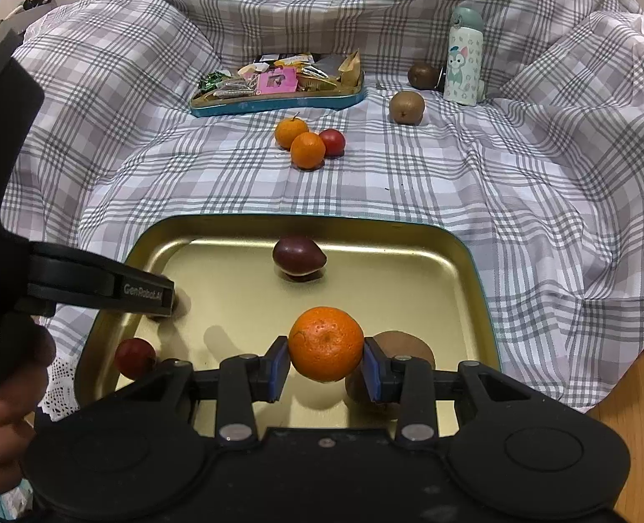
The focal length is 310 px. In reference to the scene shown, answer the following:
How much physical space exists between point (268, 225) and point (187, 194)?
4.76 inches

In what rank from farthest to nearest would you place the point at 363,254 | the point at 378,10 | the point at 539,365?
the point at 378,10
the point at 363,254
the point at 539,365

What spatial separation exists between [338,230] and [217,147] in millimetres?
228

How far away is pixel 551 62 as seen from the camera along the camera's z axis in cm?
33.4

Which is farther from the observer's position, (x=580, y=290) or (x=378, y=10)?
(x=378, y=10)

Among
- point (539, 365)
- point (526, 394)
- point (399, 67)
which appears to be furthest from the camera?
point (399, 67)

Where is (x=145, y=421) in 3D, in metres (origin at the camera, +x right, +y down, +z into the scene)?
(-0.039, 0.035, 0.053)

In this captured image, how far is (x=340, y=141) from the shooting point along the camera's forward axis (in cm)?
34.2

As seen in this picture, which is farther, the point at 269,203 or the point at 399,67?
the point at 399,67

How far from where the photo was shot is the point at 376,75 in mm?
553

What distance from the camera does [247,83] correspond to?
0.465m

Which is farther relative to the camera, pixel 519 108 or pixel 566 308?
pixel 519 108

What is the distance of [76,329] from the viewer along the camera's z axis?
0.754 feet

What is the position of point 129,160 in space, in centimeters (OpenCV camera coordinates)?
(-30.2, -15.9, 40.2)

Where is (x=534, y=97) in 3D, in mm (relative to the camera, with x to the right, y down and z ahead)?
(370, -292, 396)

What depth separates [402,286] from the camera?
0.261 metres

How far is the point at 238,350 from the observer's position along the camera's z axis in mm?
229

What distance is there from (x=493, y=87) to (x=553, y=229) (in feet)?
1.204

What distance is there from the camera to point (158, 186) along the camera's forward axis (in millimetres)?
342

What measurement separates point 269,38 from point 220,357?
0.617 meters

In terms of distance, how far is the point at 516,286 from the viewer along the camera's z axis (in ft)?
0.809

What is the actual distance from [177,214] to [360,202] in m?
0.192

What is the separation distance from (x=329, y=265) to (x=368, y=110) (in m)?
0.291
